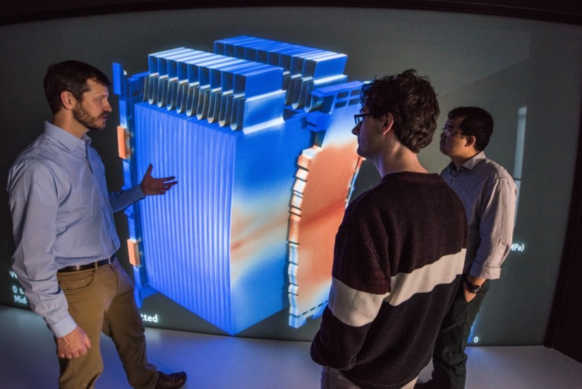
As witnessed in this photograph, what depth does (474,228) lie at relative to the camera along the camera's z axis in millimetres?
1833

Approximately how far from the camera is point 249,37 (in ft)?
6.68

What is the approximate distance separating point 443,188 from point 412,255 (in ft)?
0.65

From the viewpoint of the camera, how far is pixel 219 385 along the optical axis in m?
2.19

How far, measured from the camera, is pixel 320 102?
1927mm

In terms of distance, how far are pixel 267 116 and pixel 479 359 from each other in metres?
1.91

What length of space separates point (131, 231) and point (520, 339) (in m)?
2.45

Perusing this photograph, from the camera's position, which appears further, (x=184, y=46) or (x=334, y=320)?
(x=184, y=46)

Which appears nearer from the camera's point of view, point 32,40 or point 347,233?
point 347,233

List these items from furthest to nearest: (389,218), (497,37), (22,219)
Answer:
(497,37), (22,219), (389,218)

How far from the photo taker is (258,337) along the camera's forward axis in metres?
2.55

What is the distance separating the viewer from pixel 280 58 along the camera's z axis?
6.28 feet

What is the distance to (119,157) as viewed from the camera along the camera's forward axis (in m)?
2.26

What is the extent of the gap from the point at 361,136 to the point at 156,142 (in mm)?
1239

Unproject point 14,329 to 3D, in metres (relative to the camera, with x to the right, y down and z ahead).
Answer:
(-1.73, 0.84, 2.59)

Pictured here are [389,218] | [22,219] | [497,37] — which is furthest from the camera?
[497,37]

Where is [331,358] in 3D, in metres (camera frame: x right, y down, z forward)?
(0.11, 0.46, 1.16)

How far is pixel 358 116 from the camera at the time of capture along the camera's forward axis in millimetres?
1196

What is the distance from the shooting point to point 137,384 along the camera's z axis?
1967 mm

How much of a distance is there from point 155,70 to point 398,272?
154cm

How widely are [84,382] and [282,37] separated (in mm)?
1746

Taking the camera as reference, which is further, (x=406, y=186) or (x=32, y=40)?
(x=32, y=40)

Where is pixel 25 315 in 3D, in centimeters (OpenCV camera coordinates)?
(-175, 79, 272)
